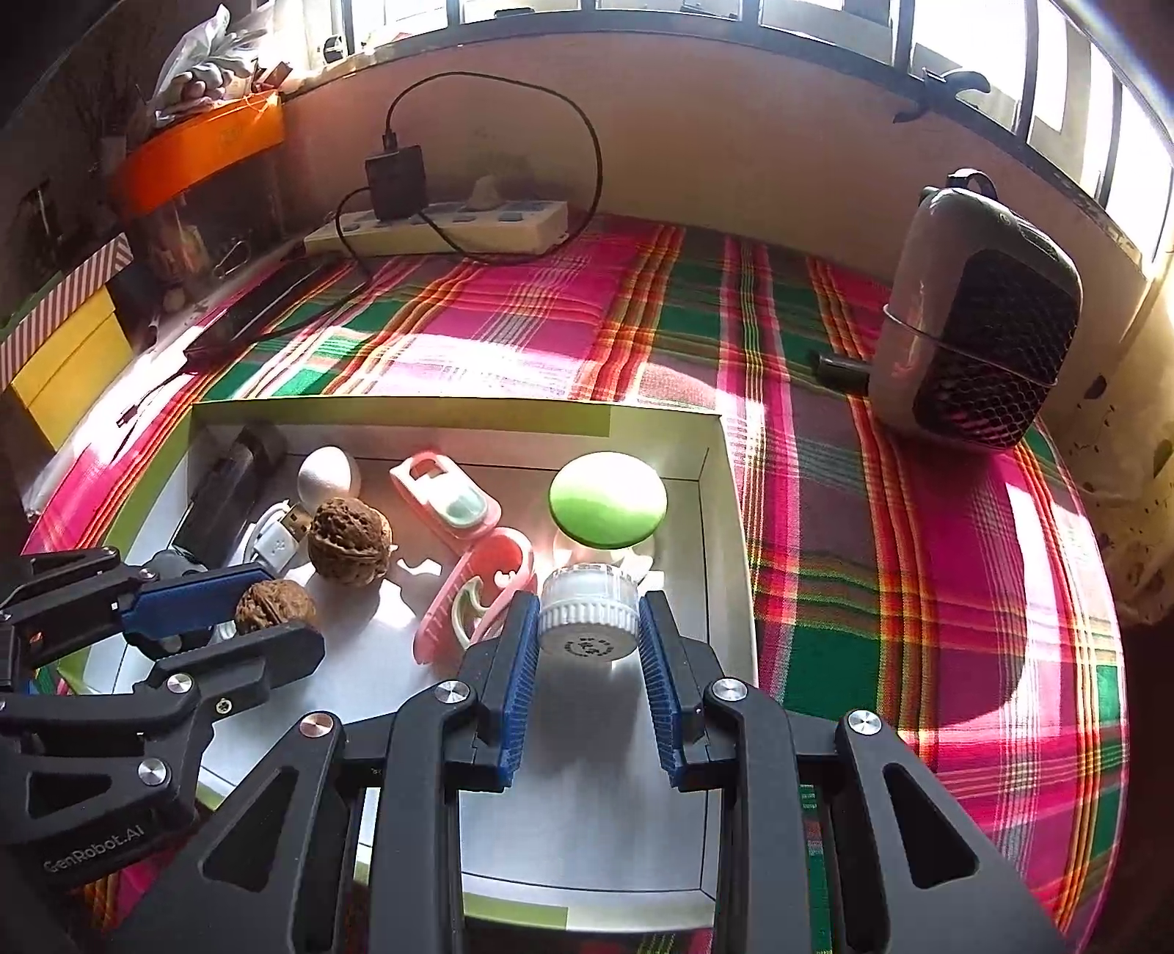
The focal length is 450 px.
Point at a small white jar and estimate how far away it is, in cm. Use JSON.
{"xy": [588, 613], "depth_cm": 10.7}
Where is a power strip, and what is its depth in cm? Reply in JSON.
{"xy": [441, 224], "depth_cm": 31.1}
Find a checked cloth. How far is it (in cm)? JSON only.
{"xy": [881, 514], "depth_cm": 16.6}
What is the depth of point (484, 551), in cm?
13.3
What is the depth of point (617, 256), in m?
0.312
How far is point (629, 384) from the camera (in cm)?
21.1
